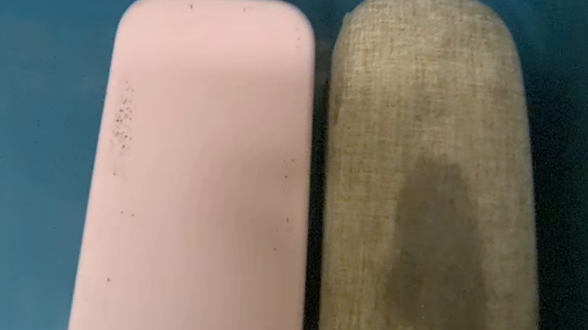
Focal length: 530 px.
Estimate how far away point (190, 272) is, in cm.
15.8
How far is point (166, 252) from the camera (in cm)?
16.0
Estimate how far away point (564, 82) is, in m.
0.174
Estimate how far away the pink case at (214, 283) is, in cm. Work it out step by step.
True size ≈ 6.8 cm
Edges: (77, 276), (305, 289)
Size in the image = √((305 - 77)² + (289 - 276)²) = 228 px
Distance = focal length · true size / size in the image = 530 · 6.8 / 228 = 15.8 cm
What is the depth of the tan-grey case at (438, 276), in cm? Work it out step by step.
True size ≈ 6.0 cm
Edges: (321, 273), (536, 280)
Size in the image = √((536 - 321)² + (280 - 273)²) = 215 px
Distance = focal length · true size / size in the image = 530 · 6.0 / 215 = 14.8 cm
